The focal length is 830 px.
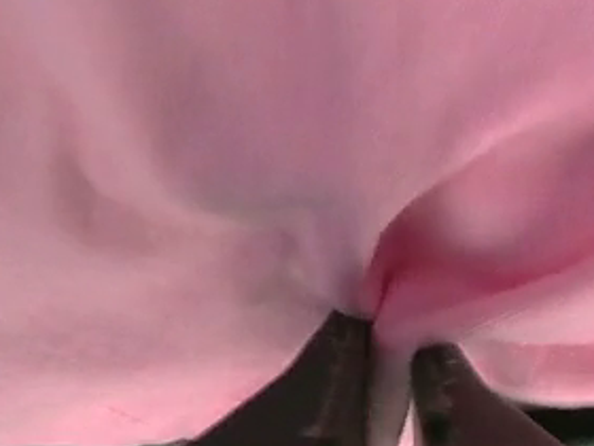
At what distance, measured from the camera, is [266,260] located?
135 mm

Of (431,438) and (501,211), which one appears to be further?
(501,211)

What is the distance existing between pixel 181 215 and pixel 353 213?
0.026 meters

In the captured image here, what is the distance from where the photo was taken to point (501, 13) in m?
0.109

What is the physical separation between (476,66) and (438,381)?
4.3 cm

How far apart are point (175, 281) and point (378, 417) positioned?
0.040 m

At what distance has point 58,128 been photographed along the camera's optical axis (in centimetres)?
12.2

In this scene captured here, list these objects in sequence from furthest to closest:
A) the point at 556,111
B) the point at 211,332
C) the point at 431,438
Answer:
the point at 211,332
the point at 556,111
the point at 431,438

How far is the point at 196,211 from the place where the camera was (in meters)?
0.128

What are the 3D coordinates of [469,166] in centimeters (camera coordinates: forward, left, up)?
(12.3, -2.6, 0.8)

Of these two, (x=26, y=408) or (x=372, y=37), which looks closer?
(x=372, y=37)

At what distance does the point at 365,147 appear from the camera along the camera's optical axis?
118 millimetres

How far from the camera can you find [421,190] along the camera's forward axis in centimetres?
12.3

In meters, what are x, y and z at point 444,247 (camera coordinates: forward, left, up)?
(0.130, -0.024, -0.004)

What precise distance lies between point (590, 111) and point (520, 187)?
0.051 feet

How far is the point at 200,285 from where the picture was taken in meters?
0.138

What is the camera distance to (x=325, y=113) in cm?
11.6

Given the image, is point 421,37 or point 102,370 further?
point 102,370

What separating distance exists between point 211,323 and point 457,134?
0.054 m

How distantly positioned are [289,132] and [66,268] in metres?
0.044

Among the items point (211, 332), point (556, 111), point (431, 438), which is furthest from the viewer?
point (211, 332)

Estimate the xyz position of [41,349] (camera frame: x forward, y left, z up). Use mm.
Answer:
(146, 43, -22)

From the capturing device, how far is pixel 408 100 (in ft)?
0.375
